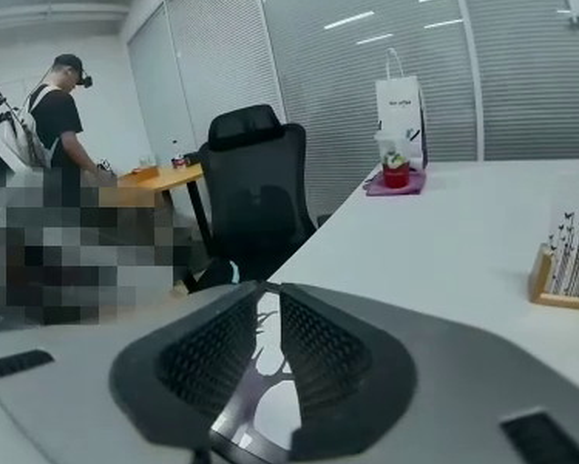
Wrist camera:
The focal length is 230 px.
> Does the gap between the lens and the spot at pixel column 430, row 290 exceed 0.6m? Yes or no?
no
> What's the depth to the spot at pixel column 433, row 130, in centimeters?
about 100.8cm
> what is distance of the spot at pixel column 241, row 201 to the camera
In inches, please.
about 40.8in
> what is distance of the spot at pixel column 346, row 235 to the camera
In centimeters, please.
about 43.5cm
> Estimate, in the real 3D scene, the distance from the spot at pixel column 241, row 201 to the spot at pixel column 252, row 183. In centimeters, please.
about 9.8cm
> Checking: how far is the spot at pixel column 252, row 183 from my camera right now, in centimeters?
about 102.1cm
